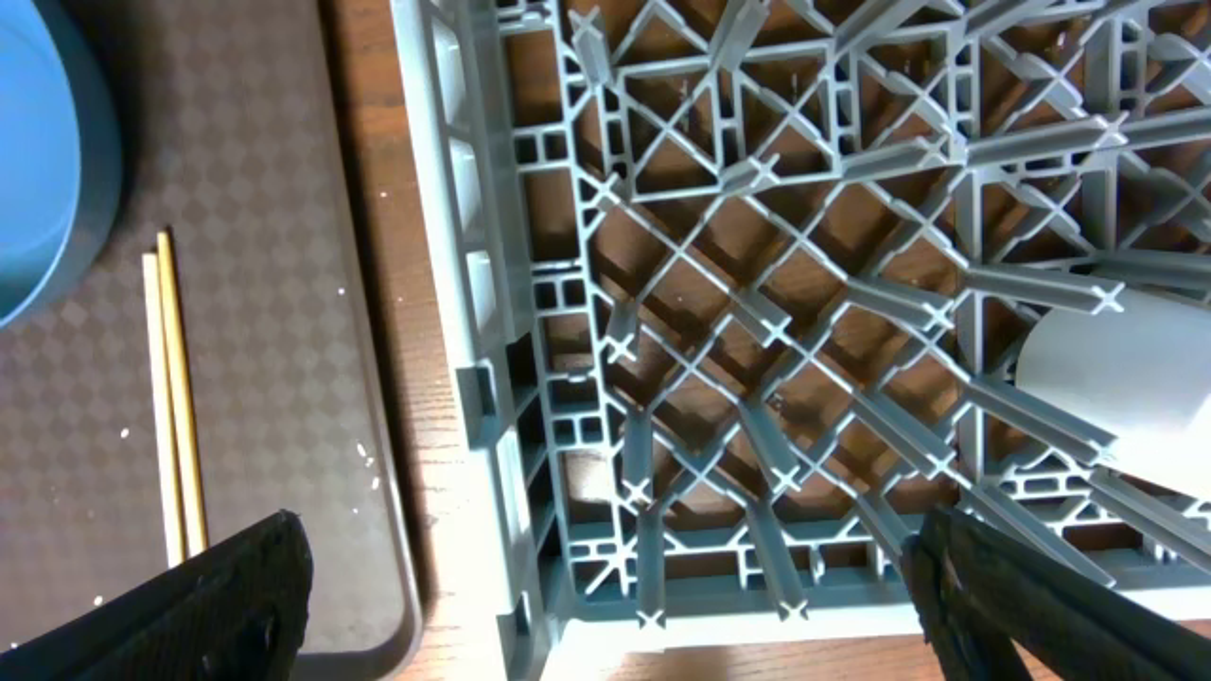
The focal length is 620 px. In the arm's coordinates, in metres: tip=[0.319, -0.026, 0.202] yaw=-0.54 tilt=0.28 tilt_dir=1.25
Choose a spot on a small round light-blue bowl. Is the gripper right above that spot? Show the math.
Small round light-blue bowl: pixel (35, 95)
Spot straight below the gripper: (629, 343)
Error right in the picture ≈ -0.291 m
Error up in the picture ≈ 0.119 m
Picture right, in the arm's axes = (cos(yaw), sin(yaw)) = (cos(-0.54), sin(-0.54)) = (0.858, -0.514)
Picture up, in the arm's axes = (-sin(yaw), cos(yaw)) = (0.514, 0.858)
Move = error right × picture right + error up × picture up = -0.291 × (0.858, -0.514) + 0.119 × (0.514, 0.858) = (-0.189, 0.252) m
Goal = tip + move = (0.319, -0.026) + (-0.189, 0.252) = (0.130, 0.226) m
Distance to move = √((-0.189)² + 0.252²) = 0.315 m
Lined up (within 0.02 m)? 0.315 ≥ 0.02, so no
